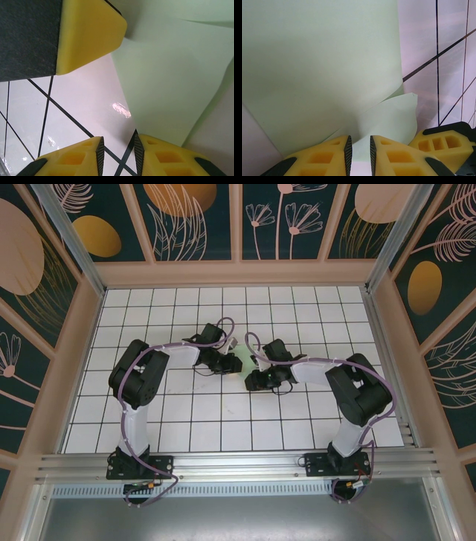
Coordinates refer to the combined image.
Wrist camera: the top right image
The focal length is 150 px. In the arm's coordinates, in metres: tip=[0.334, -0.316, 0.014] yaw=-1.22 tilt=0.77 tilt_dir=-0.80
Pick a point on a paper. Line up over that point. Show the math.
Paper: at (322, 66)
Going straight down, the gripper lands at: (354, 138)
Offset right in the image: about -0.022 m
Offset up in the image: about 0.048 m
Image right, in the arm's axes = (cos(yaw), sin(yaw)) = (cos(-1.22), sin(-1.22)) = (0.344, -0.939)
Image up, in the arm's axes = (-sin(yaw), cos(yaw)) = (0.939, 0.344)
Move = offset right * image right + offset up * image up = -0.022 * (0.344, -0.939) + 0.048 * (0.939, 0.344) = (0.038, 0.037) m
Goal = tip + move = (0.334, -0.316) + (0.038, 0.037) = (0.372, -0.279) m
Distance to move = sqrt(0.038^2 + 0.037^2) = 0.053 m
Lined up already (within 0.02 m)? 0.053 >= 0.02, so no
